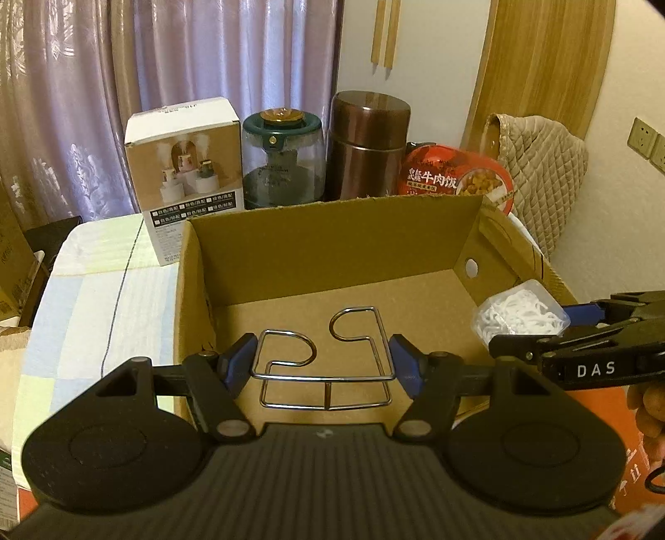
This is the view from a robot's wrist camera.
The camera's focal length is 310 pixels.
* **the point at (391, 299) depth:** 0.369 m
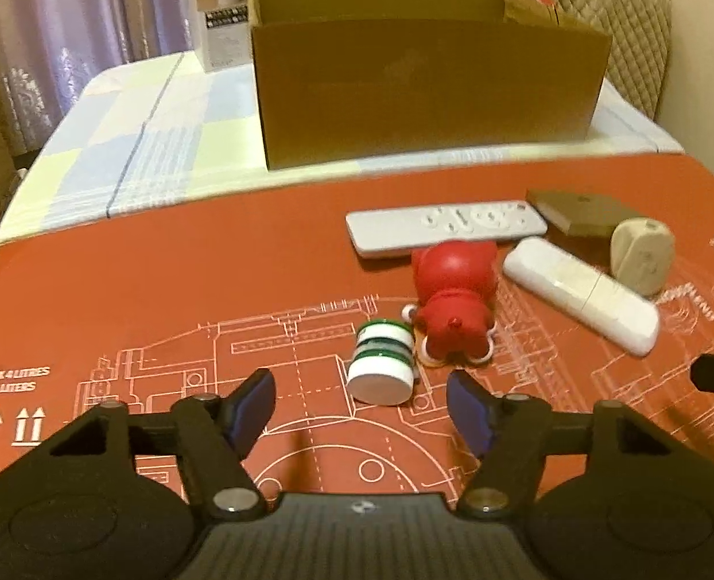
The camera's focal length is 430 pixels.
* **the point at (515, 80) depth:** 0.322 m
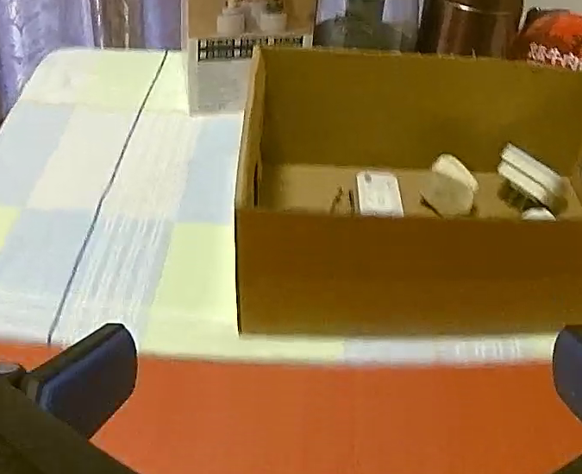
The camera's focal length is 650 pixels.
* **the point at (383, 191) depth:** 0.580 m
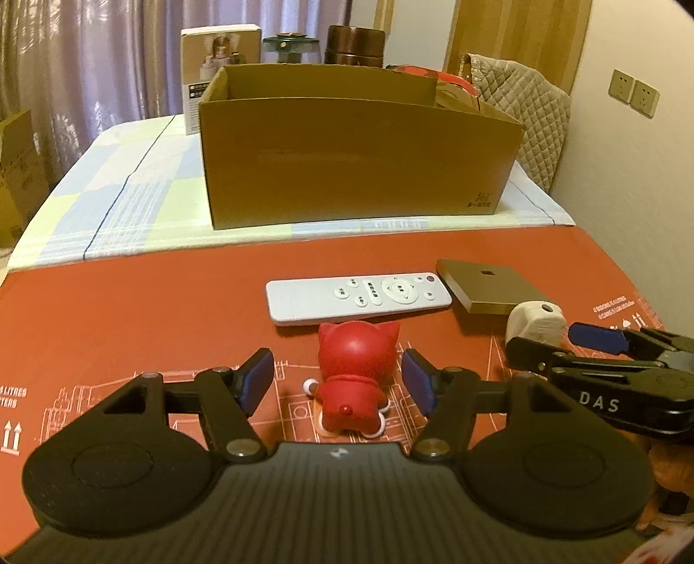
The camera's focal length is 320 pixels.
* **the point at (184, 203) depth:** 0.325 m
